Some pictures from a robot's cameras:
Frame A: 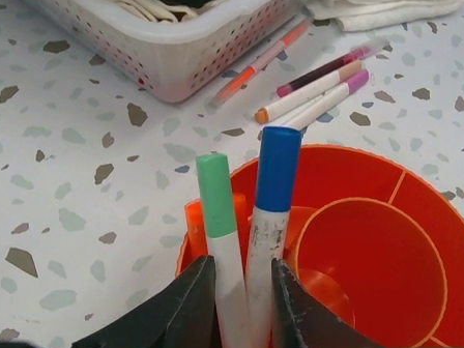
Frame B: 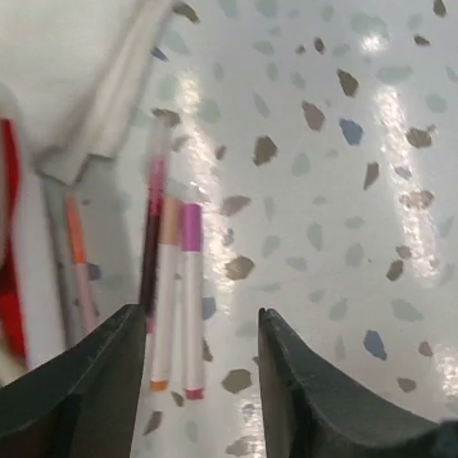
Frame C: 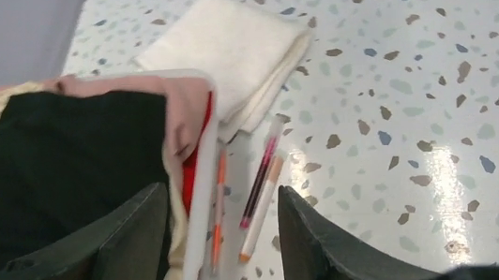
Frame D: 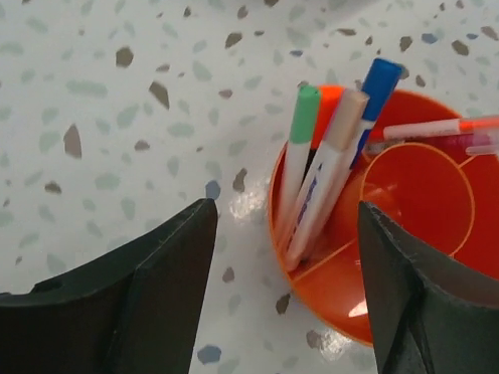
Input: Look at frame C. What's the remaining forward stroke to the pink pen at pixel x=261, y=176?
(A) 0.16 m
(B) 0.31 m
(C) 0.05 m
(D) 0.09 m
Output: A
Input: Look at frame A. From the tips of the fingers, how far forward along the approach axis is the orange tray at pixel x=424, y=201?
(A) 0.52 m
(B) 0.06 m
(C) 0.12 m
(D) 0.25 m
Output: B
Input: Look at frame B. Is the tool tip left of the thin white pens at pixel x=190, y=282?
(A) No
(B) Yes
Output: A
